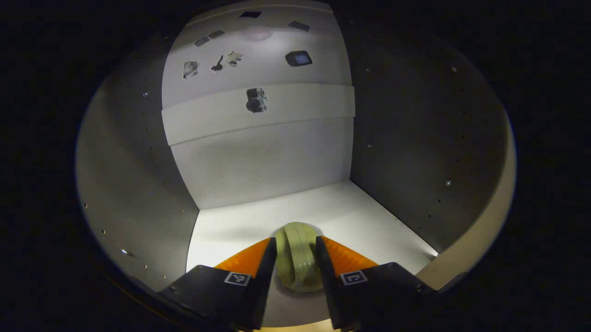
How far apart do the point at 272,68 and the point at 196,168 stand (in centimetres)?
23.8

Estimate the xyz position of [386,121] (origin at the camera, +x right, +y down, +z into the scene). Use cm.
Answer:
(15.0, -8.7, 19.5)

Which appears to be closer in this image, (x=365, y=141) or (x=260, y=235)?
(x=260, y=235)

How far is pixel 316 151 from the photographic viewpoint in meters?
0.284

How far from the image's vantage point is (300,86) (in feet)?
0.707

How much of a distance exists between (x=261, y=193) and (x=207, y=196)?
0.116 metres

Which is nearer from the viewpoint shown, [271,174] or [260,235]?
[260,235]

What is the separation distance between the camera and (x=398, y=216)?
0.203 meters

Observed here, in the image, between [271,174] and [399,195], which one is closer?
[399,195]

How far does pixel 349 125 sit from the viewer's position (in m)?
0.279

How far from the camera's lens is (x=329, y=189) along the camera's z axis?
32.4 centimetres

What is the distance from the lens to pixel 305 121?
249 millimetres

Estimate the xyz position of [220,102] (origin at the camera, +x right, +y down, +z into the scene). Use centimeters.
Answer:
(-11.7, -11.7, 19.1)

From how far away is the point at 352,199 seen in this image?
27.9 centimetres

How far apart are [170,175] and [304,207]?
0.253 meters

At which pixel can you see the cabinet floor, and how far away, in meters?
[350,216], 0.235 meters

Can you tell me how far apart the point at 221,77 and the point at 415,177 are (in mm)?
343

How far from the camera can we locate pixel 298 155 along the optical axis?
0.278 m
